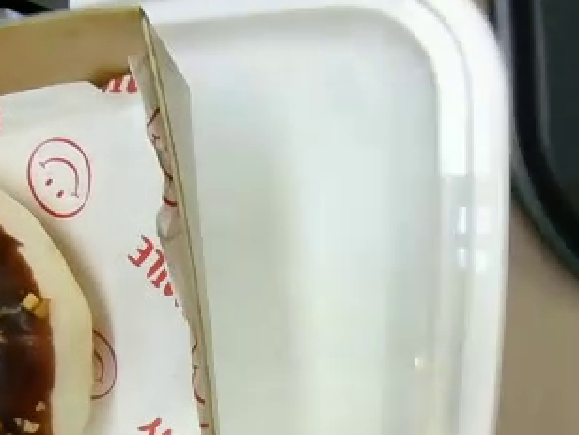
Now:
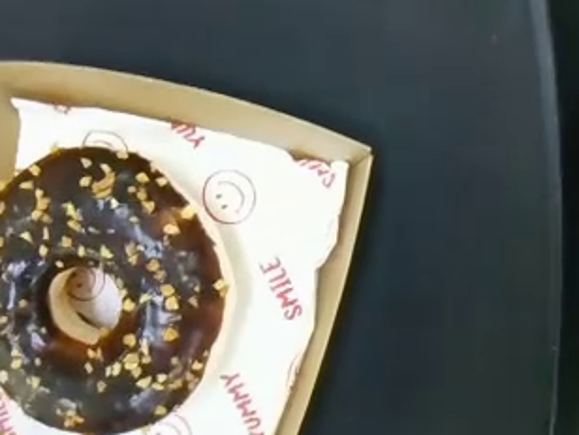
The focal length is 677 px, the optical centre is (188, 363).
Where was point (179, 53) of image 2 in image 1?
out of view
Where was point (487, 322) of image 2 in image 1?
out of view
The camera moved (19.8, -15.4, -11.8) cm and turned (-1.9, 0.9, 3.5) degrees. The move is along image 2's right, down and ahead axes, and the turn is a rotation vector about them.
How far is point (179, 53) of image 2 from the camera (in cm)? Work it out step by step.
In image 1: out of view, so can't triangulate
Estimated depth ~ 21.1 cm
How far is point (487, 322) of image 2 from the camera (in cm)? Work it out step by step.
In image 1: out of view, so can't triangulate
Estimated depth ~ 20.7 cm
